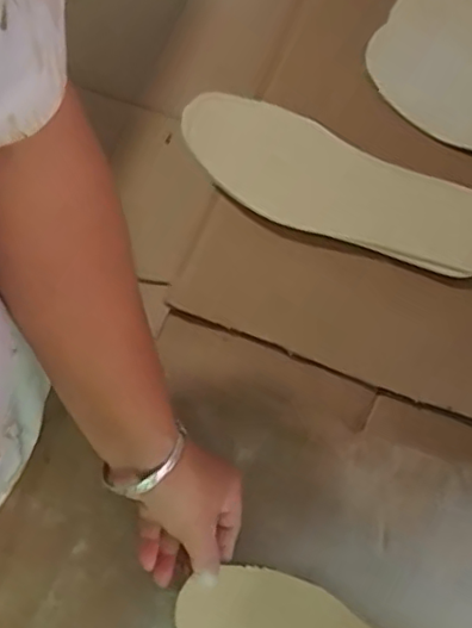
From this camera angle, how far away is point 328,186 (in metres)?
0.615

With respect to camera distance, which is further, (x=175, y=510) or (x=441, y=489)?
(x=441, y=489)

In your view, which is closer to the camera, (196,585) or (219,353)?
(196,585)

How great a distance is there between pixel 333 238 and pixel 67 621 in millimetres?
374

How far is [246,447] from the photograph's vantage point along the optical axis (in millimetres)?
550

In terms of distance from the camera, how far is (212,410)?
564 mm

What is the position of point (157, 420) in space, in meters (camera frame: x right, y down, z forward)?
(-0.047, 0.065, 0.414)

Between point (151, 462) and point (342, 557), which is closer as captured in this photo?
point (151, 462)

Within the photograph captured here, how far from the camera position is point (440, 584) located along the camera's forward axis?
1.677 feet

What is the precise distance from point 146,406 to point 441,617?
0.281 metres

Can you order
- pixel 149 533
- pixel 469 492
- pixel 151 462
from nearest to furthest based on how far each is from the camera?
pixel 151 462
pixel 149 533
pixel 469 492

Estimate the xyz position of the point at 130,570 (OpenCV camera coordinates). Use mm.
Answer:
(-81, 196, 515)

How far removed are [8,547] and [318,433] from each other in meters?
0.257

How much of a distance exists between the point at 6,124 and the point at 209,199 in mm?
307

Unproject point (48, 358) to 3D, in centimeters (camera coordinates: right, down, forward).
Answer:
(-11.1, 2.7, 40.9)

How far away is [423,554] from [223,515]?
16.0 centimetres

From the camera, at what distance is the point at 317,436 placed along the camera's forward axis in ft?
1.804

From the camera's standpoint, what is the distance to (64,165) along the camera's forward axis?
0.372 meters

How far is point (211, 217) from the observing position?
62.6 centimetres

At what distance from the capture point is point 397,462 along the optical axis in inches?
21.48

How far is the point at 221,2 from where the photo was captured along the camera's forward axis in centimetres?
180.0

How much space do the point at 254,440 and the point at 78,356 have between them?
0.201 m

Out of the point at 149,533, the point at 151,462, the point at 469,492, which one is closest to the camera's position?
the point at 151,462
